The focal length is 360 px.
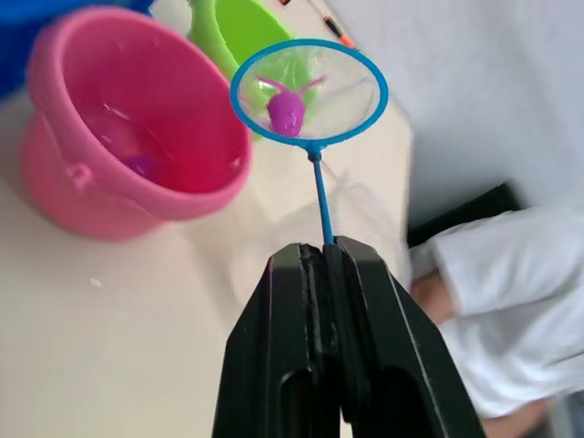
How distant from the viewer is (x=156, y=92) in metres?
0.22

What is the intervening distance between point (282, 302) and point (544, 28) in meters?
0.81

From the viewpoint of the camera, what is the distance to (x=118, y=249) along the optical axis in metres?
0.22

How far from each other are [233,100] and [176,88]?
0.208ft

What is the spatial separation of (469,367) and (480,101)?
55.1 cm

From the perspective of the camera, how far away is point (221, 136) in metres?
0.23

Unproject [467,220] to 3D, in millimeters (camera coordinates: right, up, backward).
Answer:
(443, -5, -905)

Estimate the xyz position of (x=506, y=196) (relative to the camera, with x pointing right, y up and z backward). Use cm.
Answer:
(51.2, 5.5, -85.6)

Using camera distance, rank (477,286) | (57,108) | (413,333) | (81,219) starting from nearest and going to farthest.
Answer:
1. (413,333)
2. (57,108)
3. (81,219)
4. (477,286)

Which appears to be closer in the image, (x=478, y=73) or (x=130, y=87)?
(x=130, y=87)

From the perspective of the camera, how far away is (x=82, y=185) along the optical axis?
16.0 centimetres

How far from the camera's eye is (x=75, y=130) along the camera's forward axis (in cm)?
14.4

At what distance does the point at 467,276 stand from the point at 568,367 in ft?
0.90

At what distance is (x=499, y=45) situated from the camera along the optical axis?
676mm

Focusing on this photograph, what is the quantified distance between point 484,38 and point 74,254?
30.26 inches

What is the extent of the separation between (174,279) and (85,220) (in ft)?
0.23

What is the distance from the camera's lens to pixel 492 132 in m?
0.80

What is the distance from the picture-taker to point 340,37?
68.4cm

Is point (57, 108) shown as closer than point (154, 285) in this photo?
Yes

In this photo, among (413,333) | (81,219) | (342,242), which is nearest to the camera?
(413,333)

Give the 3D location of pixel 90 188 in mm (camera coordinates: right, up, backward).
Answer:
(-93, 14, -166)

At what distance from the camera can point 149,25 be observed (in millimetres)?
188
